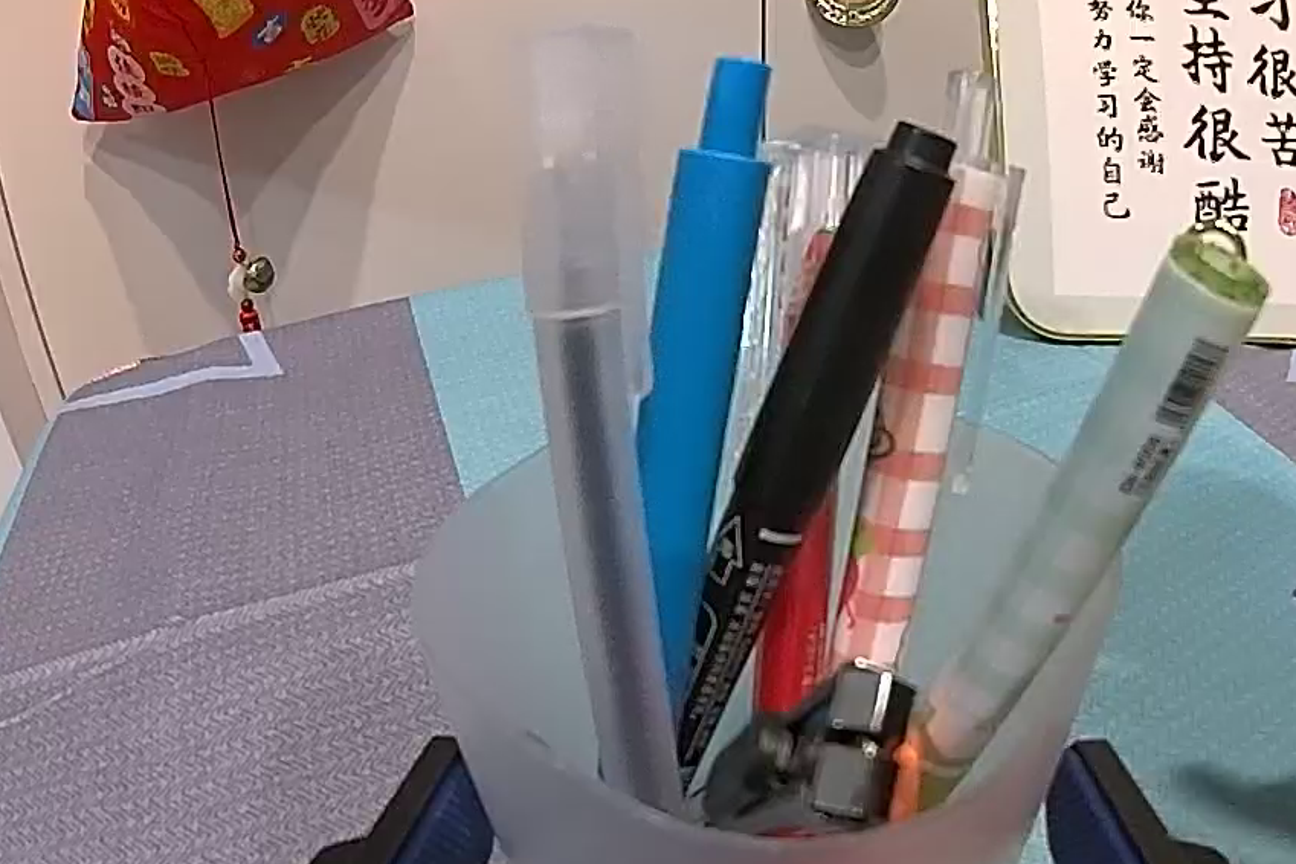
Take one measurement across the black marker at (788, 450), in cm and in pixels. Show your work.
Actual span ≈ 1.1 cm
Endpoints: (749, 434), (839, 471)
Span in pixels = √((839 - 749)² + (471 - 434)²) = 97 px
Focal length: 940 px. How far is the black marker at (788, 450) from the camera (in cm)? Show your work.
Distance = focal length · actual span / span in pixels = 940 · 1.1 / 97 = 10.7 cm
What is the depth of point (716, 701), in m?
0.110
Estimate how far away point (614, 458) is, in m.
0.082
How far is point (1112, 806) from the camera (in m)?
0.098
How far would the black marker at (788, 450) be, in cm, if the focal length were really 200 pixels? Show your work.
Distance = focal length · actual span / span in pixels = 200 · 1.1 / 97 = 2.3 cm
